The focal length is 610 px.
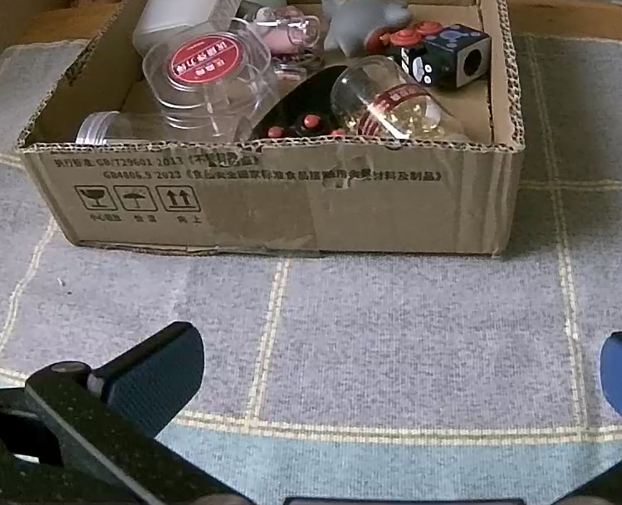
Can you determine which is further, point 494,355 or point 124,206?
point 124,206

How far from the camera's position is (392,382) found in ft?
0.910

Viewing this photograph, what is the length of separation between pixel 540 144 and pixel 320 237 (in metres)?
0.155

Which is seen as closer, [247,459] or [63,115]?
[247,459]

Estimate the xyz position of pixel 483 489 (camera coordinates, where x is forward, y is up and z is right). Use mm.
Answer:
(241, -102, 69)

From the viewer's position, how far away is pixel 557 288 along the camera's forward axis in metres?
0.295

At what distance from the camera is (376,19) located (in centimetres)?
36.7

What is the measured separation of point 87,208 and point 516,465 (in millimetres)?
246

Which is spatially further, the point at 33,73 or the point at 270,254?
the point at 33,73

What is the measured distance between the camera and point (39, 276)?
34.1cm

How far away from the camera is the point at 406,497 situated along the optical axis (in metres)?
0.245

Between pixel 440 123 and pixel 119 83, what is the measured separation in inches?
8.50

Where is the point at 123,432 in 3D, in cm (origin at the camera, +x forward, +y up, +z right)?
(7.8, -2.4, -2.5)

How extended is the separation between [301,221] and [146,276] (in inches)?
3.73

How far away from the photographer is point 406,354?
0.936 ft

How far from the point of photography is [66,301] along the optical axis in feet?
1.065

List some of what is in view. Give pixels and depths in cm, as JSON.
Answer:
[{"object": "pink trinket", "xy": [286, 30], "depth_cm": 39.5}, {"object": "cluttered cardboard box", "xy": [291, 192], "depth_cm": 28.6}]

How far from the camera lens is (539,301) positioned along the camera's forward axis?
11.48 inches
